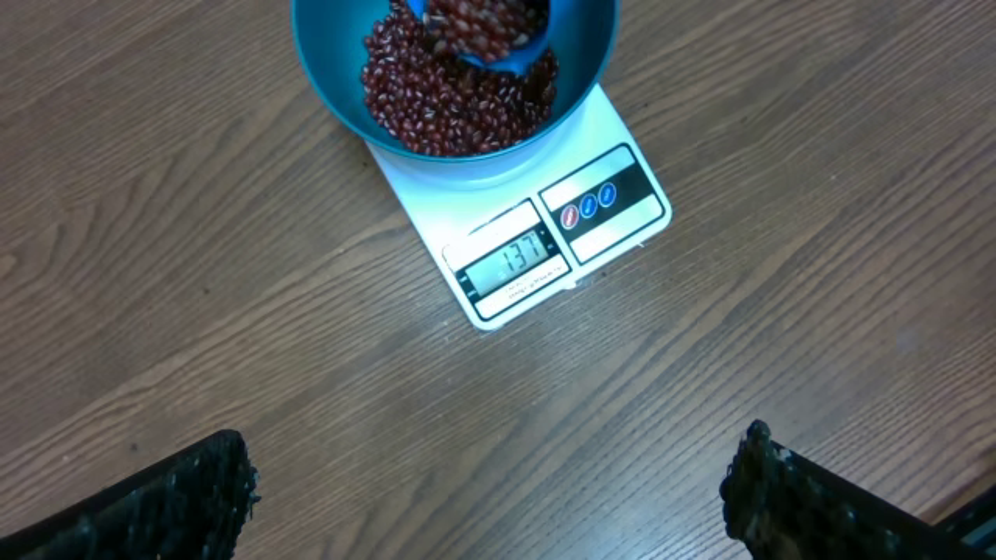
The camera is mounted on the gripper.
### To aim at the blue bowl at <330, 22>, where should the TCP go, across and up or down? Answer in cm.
left 9.6 cm, then up 7.9 cm

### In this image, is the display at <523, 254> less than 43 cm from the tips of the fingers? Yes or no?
yes

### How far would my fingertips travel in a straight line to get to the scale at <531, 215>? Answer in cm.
24.9 cm

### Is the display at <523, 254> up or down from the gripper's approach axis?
down

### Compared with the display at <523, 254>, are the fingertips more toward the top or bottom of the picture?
bottom

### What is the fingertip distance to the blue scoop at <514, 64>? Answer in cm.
26.6 cm

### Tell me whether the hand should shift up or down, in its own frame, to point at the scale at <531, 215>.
down

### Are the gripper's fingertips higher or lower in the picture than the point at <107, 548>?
higher

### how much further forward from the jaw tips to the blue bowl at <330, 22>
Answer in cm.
25.0 cm

